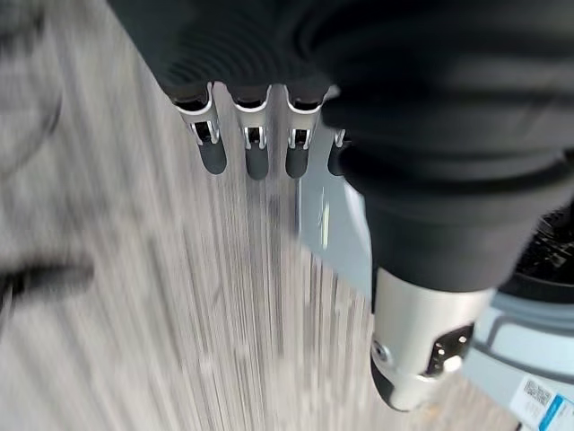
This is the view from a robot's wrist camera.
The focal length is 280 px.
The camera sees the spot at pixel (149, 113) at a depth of 19.2 in.
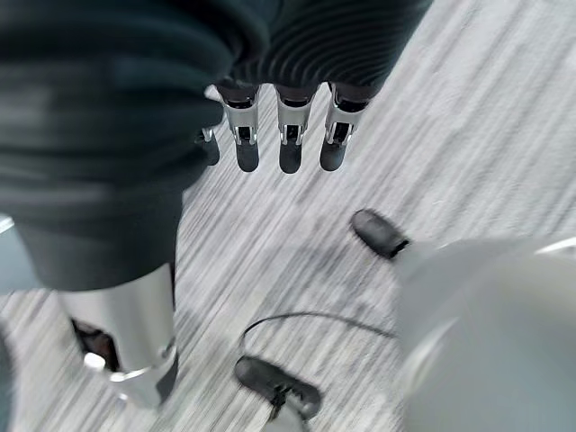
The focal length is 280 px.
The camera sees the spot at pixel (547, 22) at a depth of 21.9 in.
